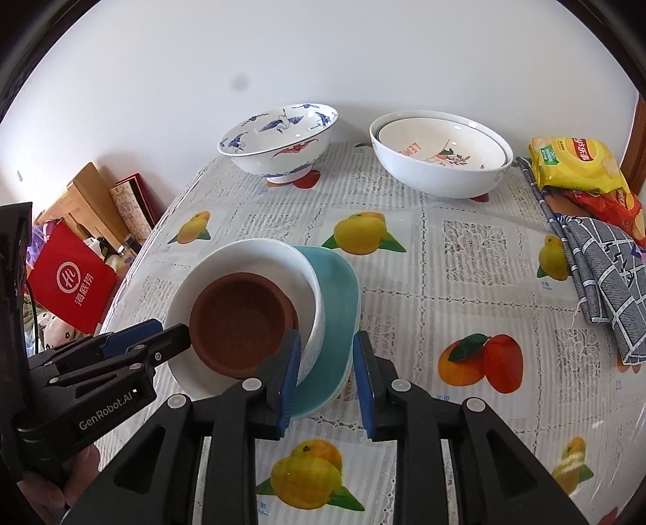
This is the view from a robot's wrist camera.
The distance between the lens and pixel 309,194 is 32.7 cm.
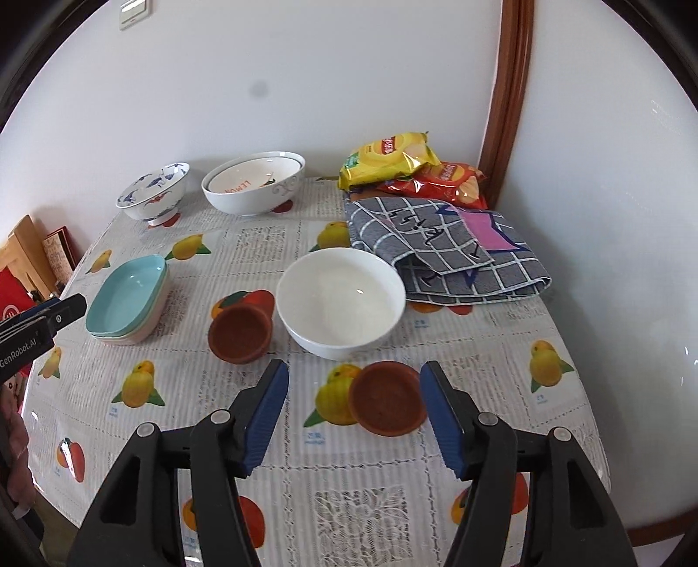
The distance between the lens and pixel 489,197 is 59.3 cm.
